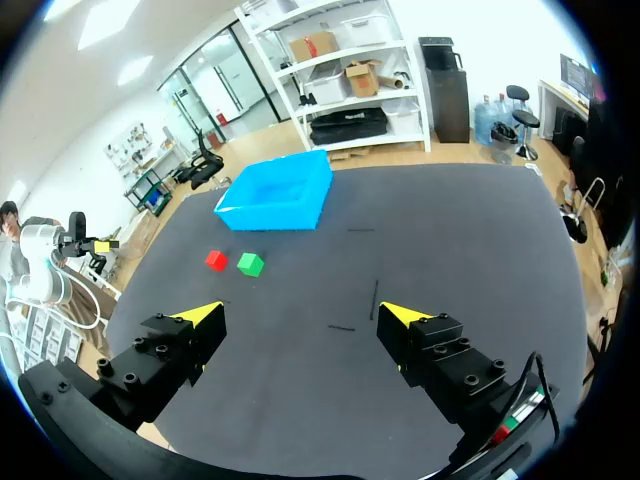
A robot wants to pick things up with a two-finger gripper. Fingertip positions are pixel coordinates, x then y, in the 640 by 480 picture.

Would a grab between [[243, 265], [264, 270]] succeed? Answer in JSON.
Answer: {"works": true}

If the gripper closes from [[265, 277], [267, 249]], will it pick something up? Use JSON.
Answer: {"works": false, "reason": "slips"}

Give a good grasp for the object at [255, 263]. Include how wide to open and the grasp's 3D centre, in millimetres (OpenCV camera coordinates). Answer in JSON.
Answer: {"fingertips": [[245, 286], [261, 250]], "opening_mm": 78, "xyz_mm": [-99, 63, 371]}

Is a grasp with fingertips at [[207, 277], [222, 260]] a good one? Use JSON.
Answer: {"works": false, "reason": "finger_hits_object"}

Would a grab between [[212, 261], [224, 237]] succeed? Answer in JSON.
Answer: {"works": false, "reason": "finger_hits_object"}

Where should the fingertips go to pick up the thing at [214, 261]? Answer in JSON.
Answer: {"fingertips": [[215, 275], [224, 253]]}

